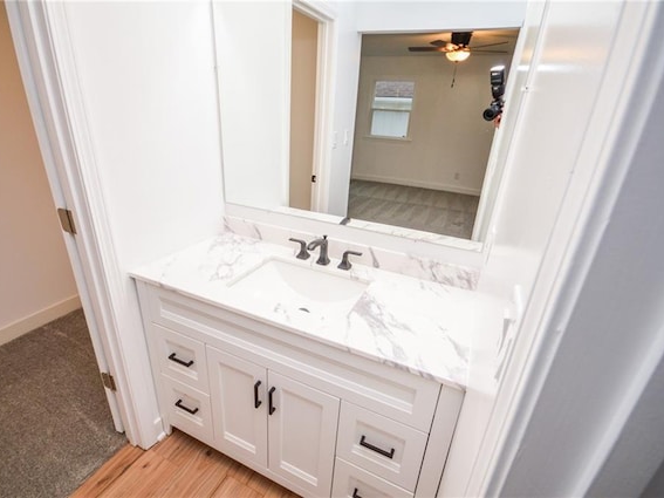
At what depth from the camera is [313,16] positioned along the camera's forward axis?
1.35 m

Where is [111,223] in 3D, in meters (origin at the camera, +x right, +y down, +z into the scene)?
(-0.74, -0.09, 1.07)

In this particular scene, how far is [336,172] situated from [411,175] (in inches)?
13.9

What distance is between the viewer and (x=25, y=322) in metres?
2.03

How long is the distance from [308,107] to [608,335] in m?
1.44

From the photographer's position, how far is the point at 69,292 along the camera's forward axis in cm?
226

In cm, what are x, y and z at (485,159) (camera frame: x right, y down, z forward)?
(56, -32, 118)

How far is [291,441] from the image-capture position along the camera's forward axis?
3.72 feet

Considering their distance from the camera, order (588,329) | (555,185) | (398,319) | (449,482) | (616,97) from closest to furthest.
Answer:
(616,97)
(588,329)
(555,185)
(449,482)
(398,319)

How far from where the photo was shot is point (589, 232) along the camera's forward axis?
259 mm

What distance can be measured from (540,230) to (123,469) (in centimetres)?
174

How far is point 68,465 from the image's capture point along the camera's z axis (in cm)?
133

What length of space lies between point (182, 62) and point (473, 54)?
107 centimetres

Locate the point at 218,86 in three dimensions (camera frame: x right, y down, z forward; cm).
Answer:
(-50, -72, 142)

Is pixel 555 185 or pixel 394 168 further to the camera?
pixel 394 168

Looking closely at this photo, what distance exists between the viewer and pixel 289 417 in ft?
3.59

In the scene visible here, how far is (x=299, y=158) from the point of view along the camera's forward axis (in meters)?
1.56

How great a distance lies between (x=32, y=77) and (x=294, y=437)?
134 centimetres

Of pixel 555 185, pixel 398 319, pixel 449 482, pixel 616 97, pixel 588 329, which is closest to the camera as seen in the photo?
pixel 616 97

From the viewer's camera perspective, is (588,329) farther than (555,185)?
No

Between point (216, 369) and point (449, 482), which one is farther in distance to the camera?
point (216, 369)

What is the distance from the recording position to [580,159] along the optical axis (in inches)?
11.5

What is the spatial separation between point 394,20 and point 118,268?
134cm
